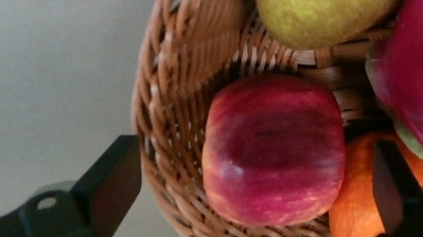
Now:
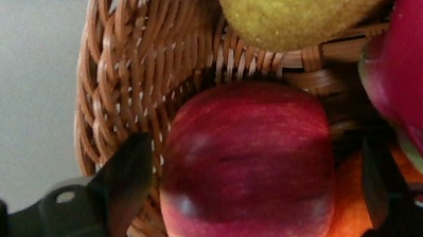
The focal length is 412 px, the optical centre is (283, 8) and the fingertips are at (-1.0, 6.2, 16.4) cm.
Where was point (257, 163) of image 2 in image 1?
[286, 137]
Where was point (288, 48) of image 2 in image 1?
[312, 46]
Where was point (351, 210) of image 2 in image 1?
[356, 180]
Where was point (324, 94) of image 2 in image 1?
[332, 87]
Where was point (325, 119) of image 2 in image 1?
[338, 106]
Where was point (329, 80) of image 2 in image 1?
[336, 76]
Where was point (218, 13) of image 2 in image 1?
[247, 16]
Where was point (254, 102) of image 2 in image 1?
[282, 89]
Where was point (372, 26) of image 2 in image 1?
[375, 32]
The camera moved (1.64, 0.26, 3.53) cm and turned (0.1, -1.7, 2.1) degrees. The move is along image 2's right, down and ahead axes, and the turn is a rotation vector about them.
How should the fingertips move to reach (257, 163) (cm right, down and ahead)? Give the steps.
Match in image 1: (286, 137)
Lens distortion: small
Corrected for the turn = (286, 137) rotated by (-0.1, 1.7, -2.1) degrees = (303, 137)
Disparity in x = 303 - 257 = 46 px
Pixels from centre = 303 - 283 = 20 px
Depth = (focal length * move right - pixels from centre * move ahead) / disparity = (412 * 1.64 - 20 * 3.53) / 46 = (675.68 - 70.6) / 46 = 605.08 / 46 = 13.2 cm
Right of the camera = (x - centre x) * depth / focal length = (257 - 283) * 13.2 / 412 = -0.8 cm
Down from the camera = (y - centre y) * depth / focal length = (163 - 8) * 13.2 / 412 = 5.0 cm
Offset = (right, down, depth) - fingertips = (-0.8, 5.0, 13.2) - (-1.0, 6.2, 16.4) = (0.2, -1.2, -3.2) cm
Would the fingertips close on that exact spot? maybe
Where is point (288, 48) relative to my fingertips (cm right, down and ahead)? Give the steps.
Match in image 1: (312, 46)
Lens distortion: small
Corrected for the turn = (312, 46) rotated by (-0.1, 1.7, -2.1) degrees = (326, 46)
Disparity in x = 326 - 288 = 38 px
Pixels from centre = 326 - 283 = 43 px
Depth = (focal length * move right - pixels from centre * move ahead) / disparity = (412 * 1.64 - 43 * 3.53) / 38 = (675.68 - 151.79) / 38 = 523.89 / 38 = 13.8 cm
Right of the camera = (x - centre x) * depth / focal length = (288 - 283) * 13.8 / 412 = 0.2 cm
Down from the camera = (y - centre y) * depth / focal length = (48 - 8) * 13.8 / 412 = 1.3 cm
Offset = (right, down, depth) - fingertips = (0.2, 1.3, 13.8) - (-1.0, 6.2, 16.4) = (1.2, -4.9, -2.6) cm
Would the fingertips close on that exact spot? no
